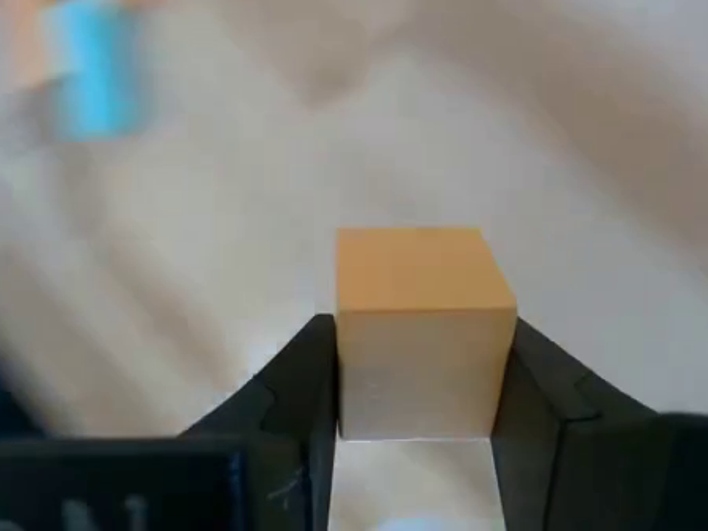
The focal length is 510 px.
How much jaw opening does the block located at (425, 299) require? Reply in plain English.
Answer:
28 mm or so.
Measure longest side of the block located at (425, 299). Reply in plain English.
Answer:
Around 41 mm, longest side.
